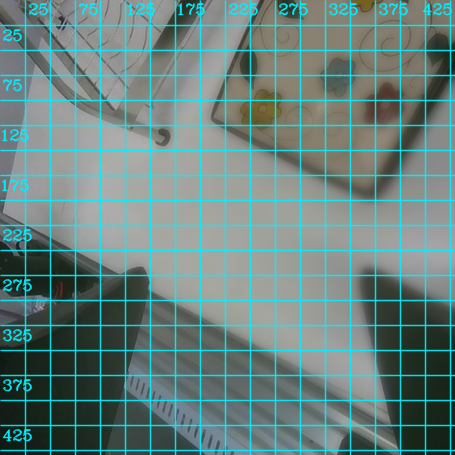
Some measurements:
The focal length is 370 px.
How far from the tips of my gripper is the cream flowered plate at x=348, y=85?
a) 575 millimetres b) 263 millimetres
b) 263 millimetres
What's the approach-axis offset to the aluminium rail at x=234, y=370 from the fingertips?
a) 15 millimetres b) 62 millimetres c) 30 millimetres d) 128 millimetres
b) 62 millimetres
